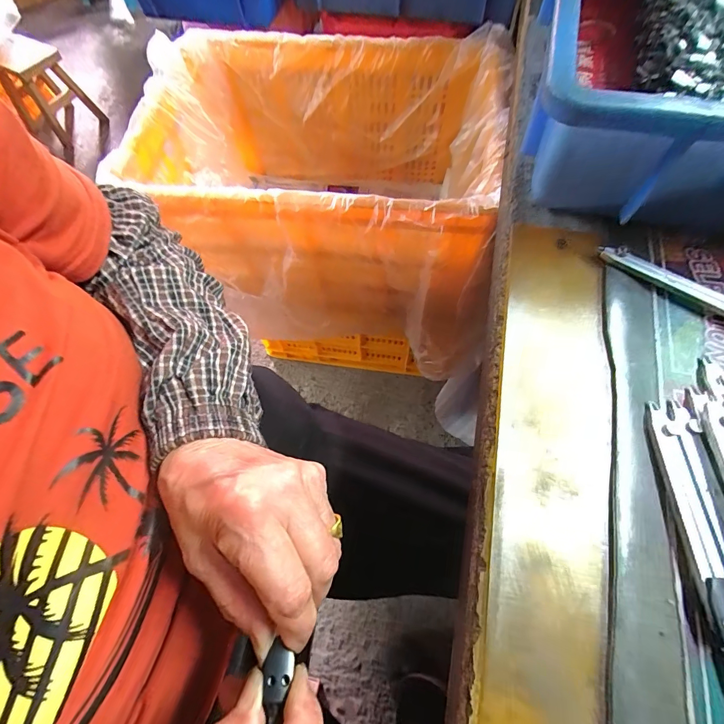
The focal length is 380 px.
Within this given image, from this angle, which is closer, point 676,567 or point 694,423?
point 676,567

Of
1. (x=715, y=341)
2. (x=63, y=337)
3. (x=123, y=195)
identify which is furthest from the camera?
(x=123, y=195)

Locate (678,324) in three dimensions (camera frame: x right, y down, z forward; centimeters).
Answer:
(17.8, -2.1, 21.1)

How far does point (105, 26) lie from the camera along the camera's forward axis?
1747 mm

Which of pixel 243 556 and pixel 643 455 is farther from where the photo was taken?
pixel 643 455

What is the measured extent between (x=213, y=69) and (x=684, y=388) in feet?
2.479

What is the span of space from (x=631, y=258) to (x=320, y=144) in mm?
628

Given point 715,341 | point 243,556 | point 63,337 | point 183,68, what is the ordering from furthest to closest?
point 183,68 → point 715,341 → point 63,337 → point 243,556

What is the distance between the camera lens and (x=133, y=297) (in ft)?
0.796

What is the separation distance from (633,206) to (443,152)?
1.753 feet

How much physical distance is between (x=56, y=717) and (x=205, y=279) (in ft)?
0.826

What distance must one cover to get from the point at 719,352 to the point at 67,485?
330mm

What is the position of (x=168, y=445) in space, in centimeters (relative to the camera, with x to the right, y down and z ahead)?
(-10.2, 4.4, 19.8)

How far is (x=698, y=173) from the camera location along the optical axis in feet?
0.653

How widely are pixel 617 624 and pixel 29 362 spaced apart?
0.269m

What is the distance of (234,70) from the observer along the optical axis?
23.95 inches

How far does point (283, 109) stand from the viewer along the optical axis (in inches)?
25.60

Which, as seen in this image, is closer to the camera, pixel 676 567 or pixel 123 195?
pixel 676 567

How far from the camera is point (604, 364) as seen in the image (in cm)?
20.1

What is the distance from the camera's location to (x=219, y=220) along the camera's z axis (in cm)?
47.6

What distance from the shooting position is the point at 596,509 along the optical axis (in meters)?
0.171

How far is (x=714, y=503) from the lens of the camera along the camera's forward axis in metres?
0.167

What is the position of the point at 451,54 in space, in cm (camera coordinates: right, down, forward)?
(12.1, -41.3, 50.5)
